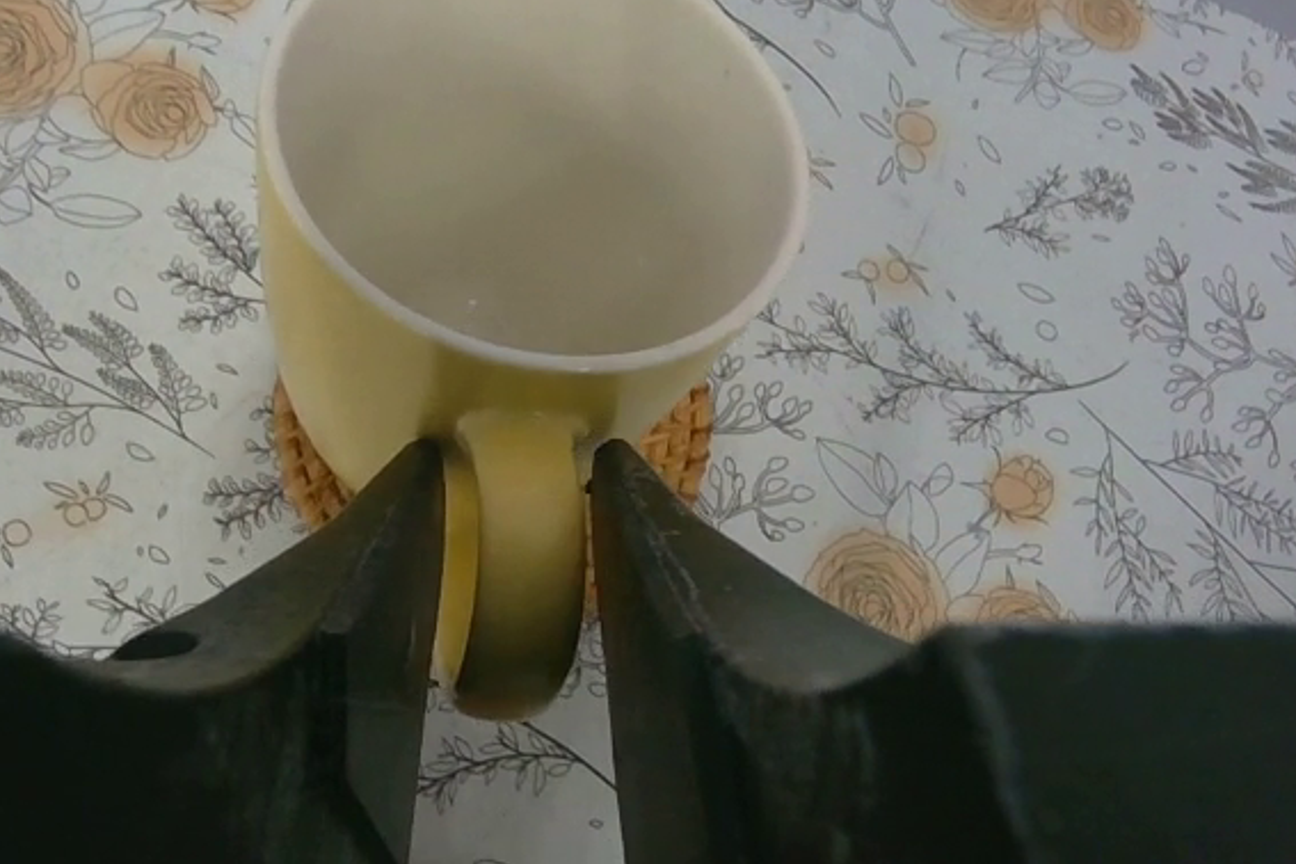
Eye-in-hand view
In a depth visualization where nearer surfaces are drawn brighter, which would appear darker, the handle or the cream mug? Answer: the cream mug
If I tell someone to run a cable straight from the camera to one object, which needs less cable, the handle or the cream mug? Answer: the handle
